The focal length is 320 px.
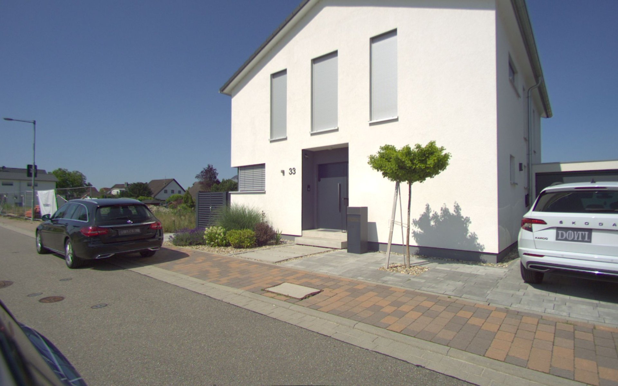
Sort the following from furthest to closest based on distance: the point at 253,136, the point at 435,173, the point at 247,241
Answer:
1. the point at 253,136
2. the point at 247,241
3. the point at 435,173

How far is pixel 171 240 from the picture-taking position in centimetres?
981

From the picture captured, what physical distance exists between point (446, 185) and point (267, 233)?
5132 millimetres

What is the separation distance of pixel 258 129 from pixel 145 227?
18.2 ft

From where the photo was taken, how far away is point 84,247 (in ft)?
21.0

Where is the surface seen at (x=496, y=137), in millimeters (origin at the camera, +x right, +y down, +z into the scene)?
(4015, -1101, 6715)

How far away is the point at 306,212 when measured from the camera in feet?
33.6

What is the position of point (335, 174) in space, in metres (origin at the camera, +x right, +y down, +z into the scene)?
(0.98, -0.54, 10.16)

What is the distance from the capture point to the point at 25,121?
69.0 feet

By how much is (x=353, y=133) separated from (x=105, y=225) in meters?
6.32

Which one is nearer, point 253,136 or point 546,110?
point 253,136

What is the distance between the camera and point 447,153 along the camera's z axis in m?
5.65

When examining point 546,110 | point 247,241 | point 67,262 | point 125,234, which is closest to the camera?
point 125,234

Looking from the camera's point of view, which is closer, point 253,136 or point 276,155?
point 276,155

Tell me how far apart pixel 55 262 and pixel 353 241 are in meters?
7.02

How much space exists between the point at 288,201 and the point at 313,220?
1.01 metres

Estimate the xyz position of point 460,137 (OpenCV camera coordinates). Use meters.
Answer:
(3.48, -1.17, 7.15)

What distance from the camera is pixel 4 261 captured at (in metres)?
7.69

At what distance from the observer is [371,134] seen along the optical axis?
8.57 meters

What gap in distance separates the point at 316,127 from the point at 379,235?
3.78 m

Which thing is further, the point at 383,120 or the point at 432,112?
the point at 383,120

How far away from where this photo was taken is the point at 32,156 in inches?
827

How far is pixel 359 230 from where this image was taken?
796 cm
